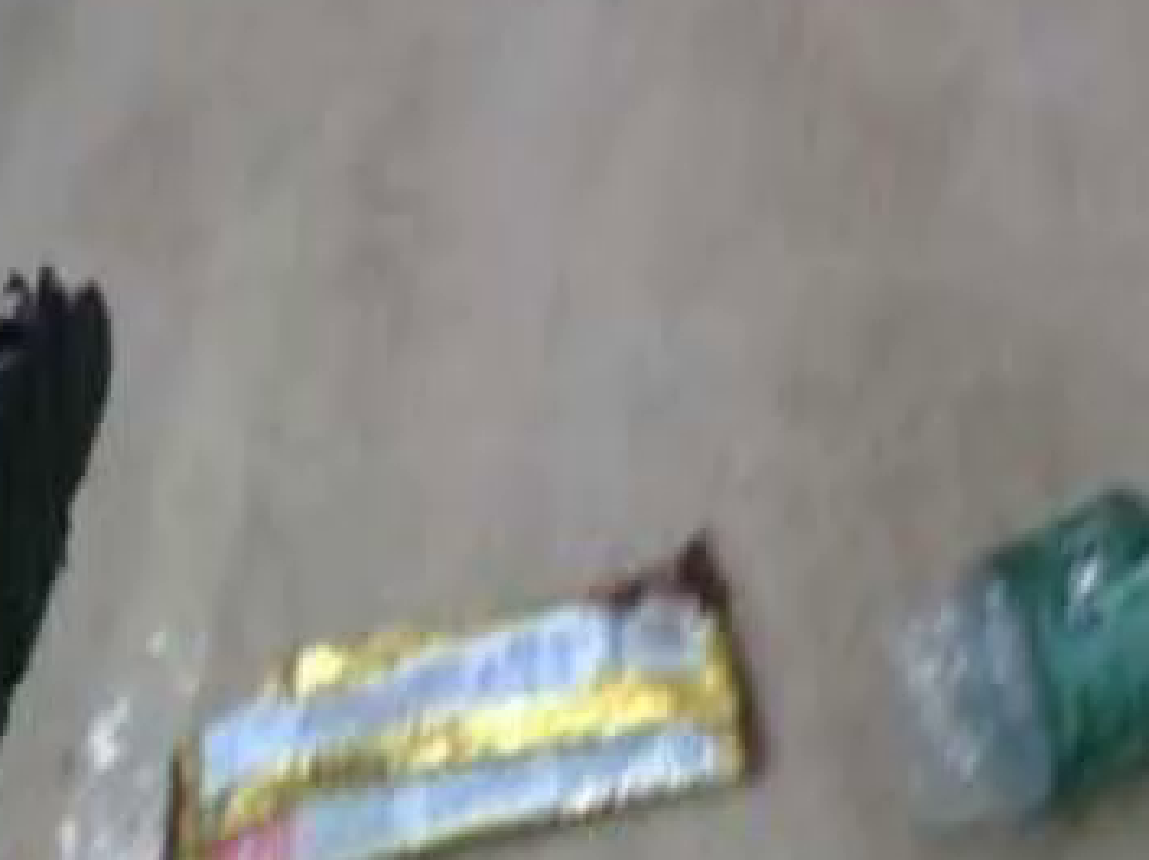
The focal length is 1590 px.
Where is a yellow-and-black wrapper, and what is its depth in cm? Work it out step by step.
Pixel: (395, 747)
Edge pixels: (174, 804), (737, 657)
Size in pixels = √((737 - 174)² + (804 - 657)²) = 582 px
Actual size ≈ 19.9 cm
Distance = focal length × actual size / size in pixels = 1590 × 19.9 / 582 = 54.4 cm
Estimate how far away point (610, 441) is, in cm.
61.3
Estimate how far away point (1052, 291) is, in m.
0.61
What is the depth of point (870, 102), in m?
0.70
